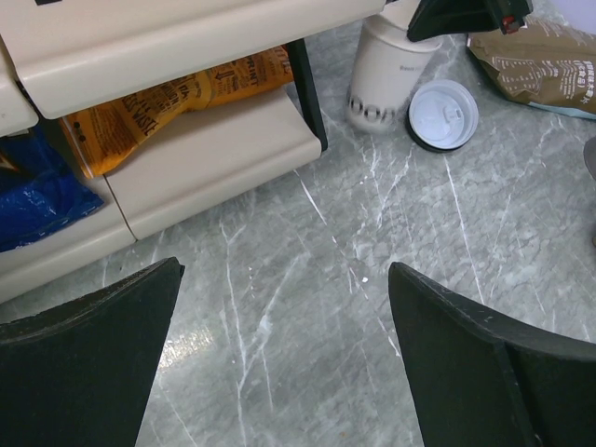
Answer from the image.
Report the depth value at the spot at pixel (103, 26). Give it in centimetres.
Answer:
19.3
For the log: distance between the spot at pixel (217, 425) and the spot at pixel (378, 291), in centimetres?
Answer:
21.2
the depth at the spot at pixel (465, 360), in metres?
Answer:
0.081
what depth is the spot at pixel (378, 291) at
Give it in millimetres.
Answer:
408
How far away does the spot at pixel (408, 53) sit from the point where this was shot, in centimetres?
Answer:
35.7
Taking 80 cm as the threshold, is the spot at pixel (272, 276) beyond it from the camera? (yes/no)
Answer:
no
